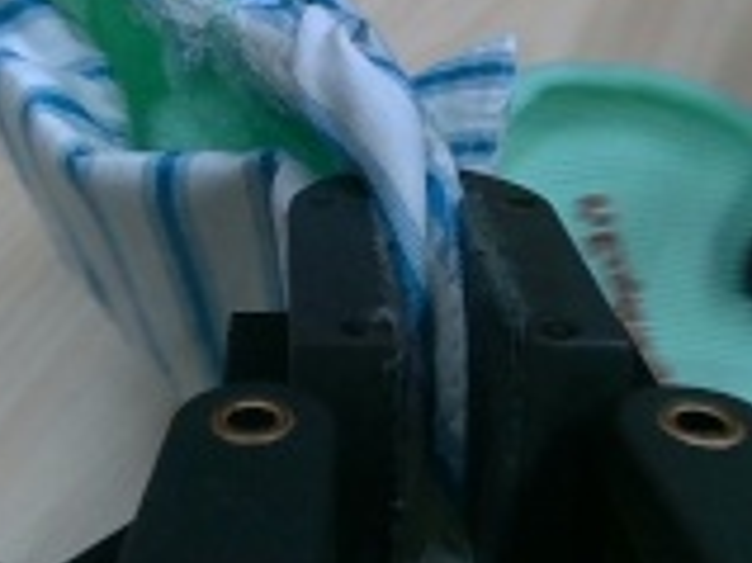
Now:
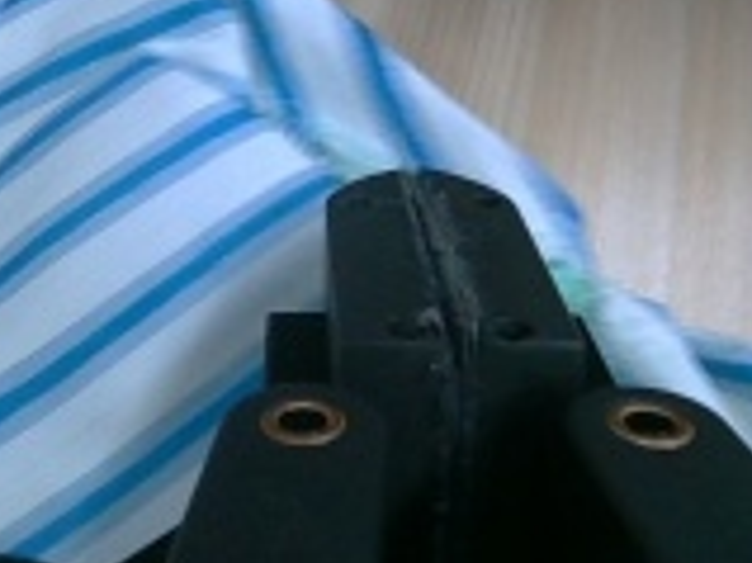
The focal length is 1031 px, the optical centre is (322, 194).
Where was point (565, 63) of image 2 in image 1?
out of view
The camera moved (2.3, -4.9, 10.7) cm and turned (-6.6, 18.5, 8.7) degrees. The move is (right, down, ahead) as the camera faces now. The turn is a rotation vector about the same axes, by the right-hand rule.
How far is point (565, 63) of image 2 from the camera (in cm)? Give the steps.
In image 1: out of view, so can't triangulate
Estimated depth ≈ 19.0 cm
